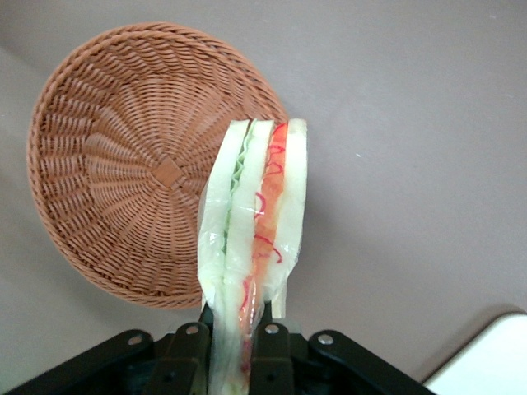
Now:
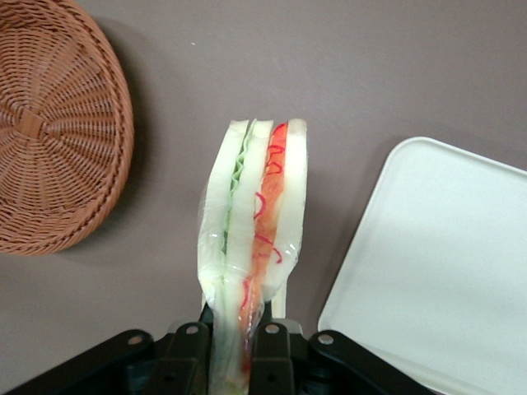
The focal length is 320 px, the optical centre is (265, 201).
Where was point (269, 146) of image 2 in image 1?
moved
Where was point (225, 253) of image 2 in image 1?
moved
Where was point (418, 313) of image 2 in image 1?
out of view
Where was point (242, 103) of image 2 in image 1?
[382, 225]
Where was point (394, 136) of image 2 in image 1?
[509, 304]
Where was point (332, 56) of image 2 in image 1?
[484, 216]
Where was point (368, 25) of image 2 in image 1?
out of view
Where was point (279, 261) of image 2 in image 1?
moved
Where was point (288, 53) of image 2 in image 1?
[444, 199]
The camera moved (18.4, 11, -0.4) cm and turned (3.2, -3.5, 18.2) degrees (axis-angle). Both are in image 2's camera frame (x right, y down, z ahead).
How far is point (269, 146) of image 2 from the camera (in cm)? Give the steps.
Same point in image 1: it moved, so can't triangulate
Depth: about 17.3 cm
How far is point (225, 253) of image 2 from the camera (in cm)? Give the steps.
Same point in image 1: it moved, so can't triangulate
Depth: about 13.8 cm
